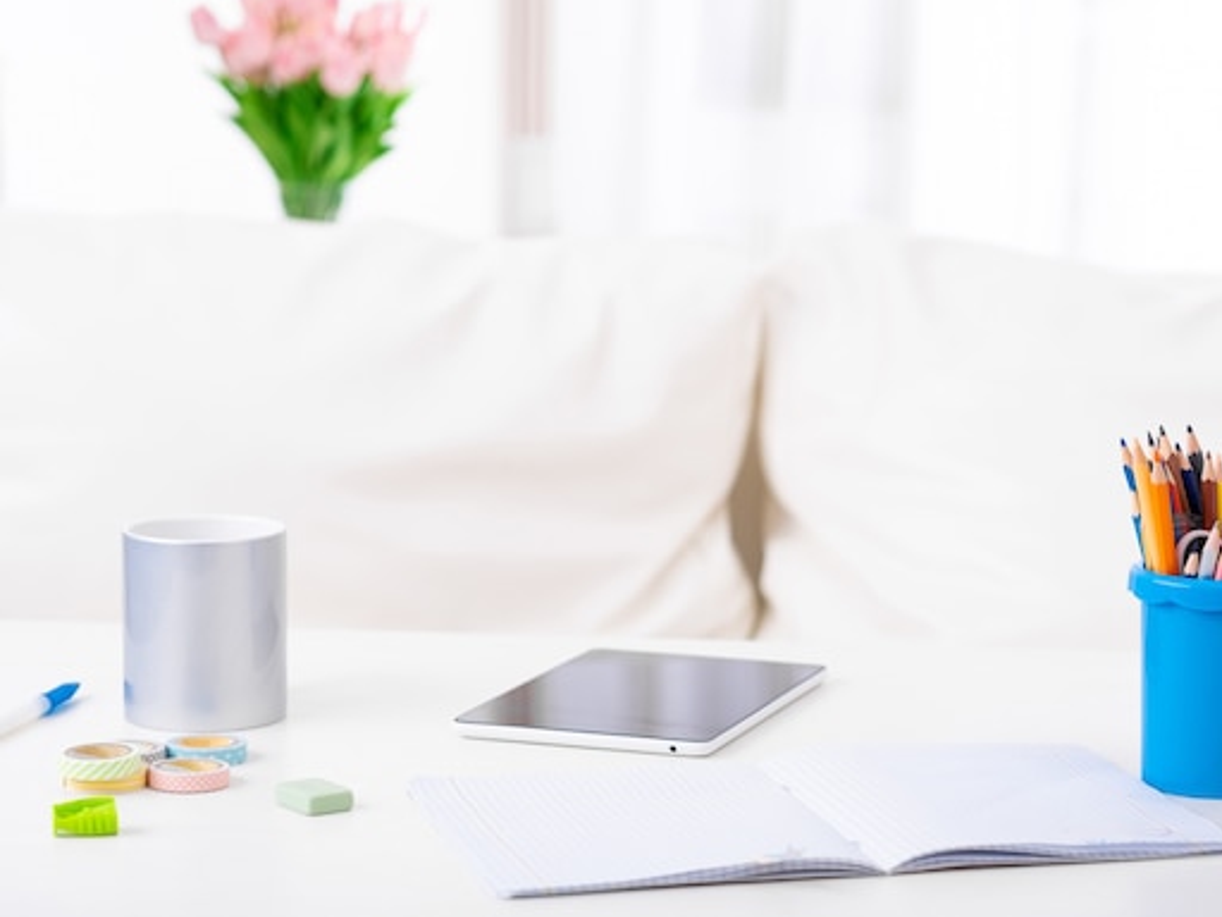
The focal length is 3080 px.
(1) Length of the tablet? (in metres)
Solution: 0.18 m.
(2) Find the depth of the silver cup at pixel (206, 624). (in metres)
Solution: 1.48 m.
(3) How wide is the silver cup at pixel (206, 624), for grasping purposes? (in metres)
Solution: 0.08 m.
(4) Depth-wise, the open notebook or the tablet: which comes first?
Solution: The open notebook.
